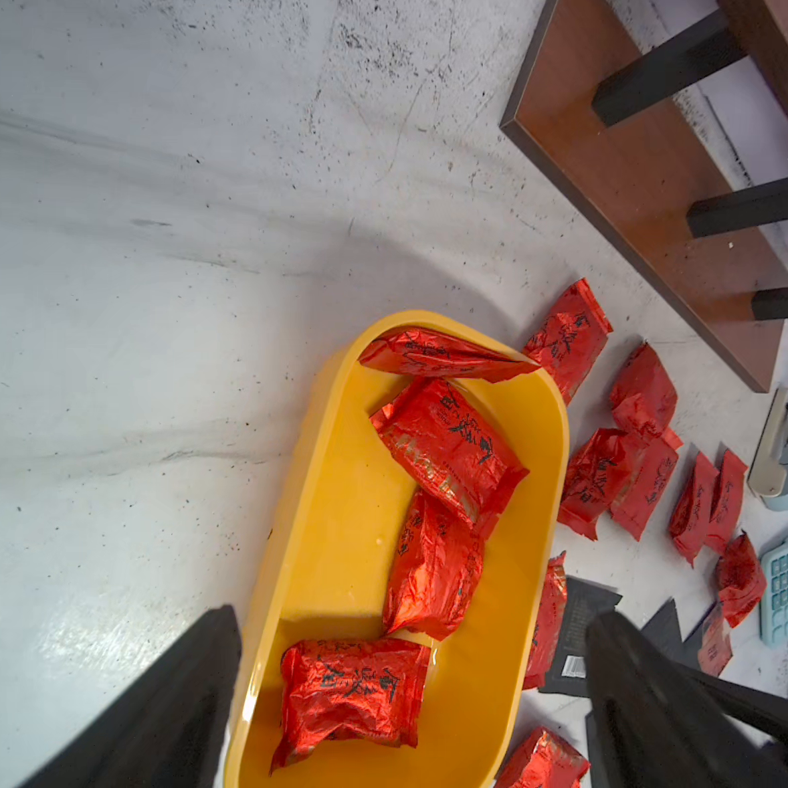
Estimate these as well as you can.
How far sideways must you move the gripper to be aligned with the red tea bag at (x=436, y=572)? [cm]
1.1 centimeters to the right
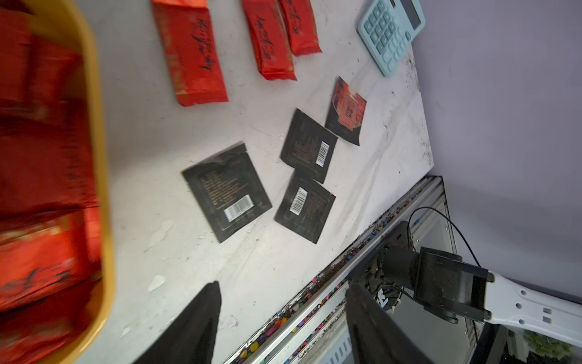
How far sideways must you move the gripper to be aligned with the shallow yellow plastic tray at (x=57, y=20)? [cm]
15.7 centimeters to the left
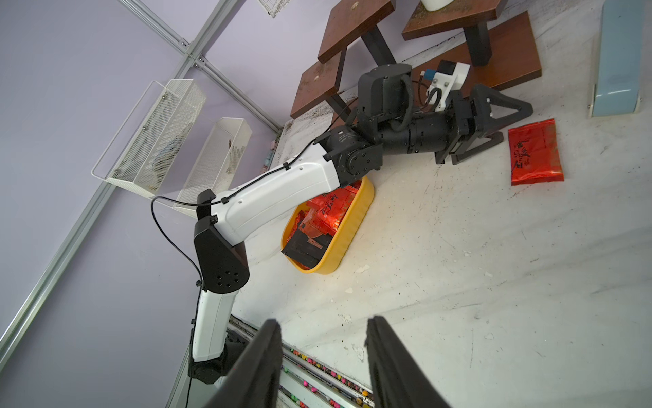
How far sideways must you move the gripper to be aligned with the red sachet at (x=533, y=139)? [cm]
31.1 centimeters to the right
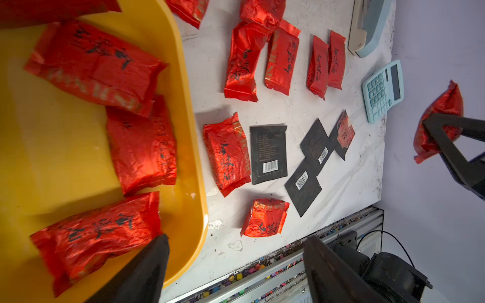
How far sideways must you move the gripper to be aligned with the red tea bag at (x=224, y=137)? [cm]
1.7 centimeters to the left
